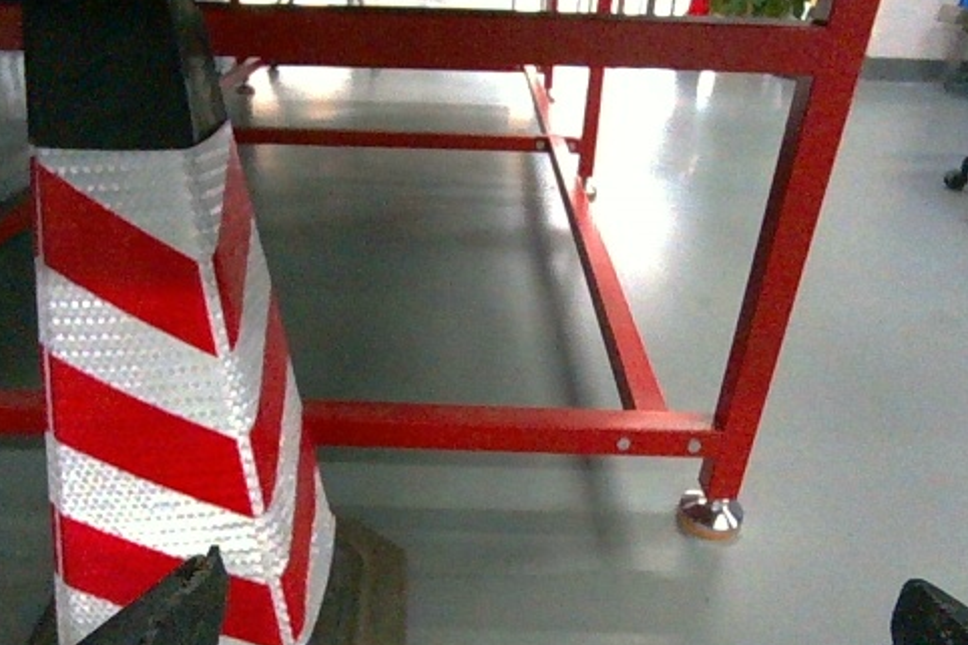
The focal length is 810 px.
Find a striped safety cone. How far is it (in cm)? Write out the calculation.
Location: (179, 443)
Edge pixels: (39, 291), (267, 277)
Size in the image = sqrt((267 - 39)^2 + (291 - 277)^2) = 228 px
True size ≈ 16.2 cm
Depth = focal length * true size / size in the image = 810 * 16.2 / 228 = 57.6 cm
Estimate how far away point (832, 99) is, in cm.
71.2
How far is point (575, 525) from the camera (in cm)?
99.4
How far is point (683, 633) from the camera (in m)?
0.852
